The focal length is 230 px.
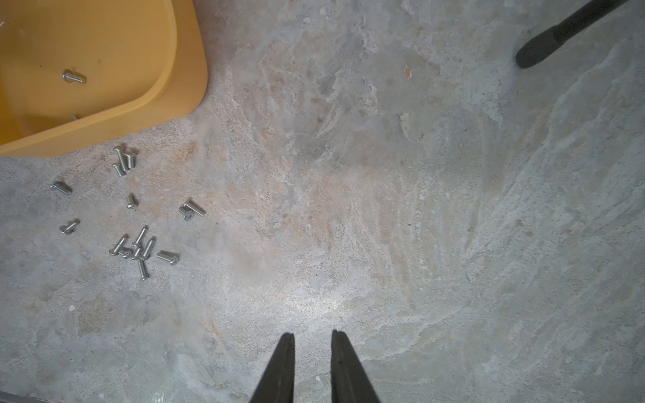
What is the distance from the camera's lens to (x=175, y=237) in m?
0.250

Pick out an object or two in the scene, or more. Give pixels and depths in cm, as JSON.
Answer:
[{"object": "yellow storage box", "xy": [157, 115], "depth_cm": 19.5}]

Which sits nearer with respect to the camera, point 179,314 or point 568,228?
point 568,228

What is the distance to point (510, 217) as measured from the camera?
0.693 ft

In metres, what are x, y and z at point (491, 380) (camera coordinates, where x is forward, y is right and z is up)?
(0.231, 0.184, -0.160)

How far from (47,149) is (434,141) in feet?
1.164

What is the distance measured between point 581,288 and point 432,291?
134mm

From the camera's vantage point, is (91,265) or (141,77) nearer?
(141,77)

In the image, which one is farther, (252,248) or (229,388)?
(229,388)

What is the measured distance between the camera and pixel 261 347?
0.831ft

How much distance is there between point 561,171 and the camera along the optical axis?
0.202m

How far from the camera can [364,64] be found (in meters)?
0.209

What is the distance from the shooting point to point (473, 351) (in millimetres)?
229

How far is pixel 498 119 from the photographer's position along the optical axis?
0.202m

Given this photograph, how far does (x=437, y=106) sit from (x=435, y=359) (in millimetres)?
234

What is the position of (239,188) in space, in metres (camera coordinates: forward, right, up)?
(0.235, -0.077, 0.024)

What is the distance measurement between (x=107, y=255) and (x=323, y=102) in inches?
11.44

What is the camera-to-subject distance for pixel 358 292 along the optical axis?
0.770 feet
